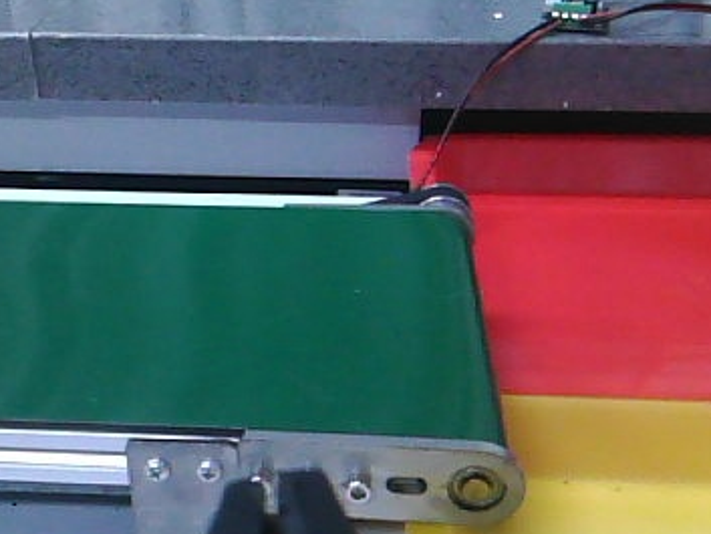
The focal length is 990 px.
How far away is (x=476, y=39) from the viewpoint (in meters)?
0.544

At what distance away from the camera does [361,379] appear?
0.311 m

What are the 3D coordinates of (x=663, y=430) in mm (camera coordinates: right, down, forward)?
(110, 59, 370)

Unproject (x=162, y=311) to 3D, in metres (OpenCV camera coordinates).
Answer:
(-0.068, 0.016, 0.344)

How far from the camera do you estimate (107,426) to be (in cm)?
28.7

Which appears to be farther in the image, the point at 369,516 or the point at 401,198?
the point at 401,198

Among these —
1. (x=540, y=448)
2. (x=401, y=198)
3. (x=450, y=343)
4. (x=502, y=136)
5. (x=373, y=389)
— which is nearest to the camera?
(x=373, y=389)

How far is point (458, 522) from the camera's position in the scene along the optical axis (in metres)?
0.292

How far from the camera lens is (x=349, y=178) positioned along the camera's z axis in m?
0.601

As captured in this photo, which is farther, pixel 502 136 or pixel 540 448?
pixel 502 136

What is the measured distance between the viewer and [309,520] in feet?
0.324

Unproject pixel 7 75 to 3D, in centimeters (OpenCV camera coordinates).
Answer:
(-19.8, -10.9, 55.3)

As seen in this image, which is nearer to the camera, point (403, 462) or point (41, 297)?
point (403, 462)

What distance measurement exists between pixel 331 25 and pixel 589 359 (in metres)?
0.245

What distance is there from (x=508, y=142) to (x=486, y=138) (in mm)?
13

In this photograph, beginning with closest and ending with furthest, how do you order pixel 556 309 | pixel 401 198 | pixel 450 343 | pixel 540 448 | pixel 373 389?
pixel 373 389 → pixel 450 343 → pixel 540 448 → pixel 401 198 → pixel 556 309

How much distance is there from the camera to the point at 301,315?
0.344 m

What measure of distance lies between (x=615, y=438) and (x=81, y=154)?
1.204ft

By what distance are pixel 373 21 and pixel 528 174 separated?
12.5 cm

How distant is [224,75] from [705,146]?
0.270 metres

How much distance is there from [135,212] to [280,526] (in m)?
0.328

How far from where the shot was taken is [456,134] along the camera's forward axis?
58.4 centimetres

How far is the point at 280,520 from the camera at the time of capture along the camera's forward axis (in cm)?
9.9
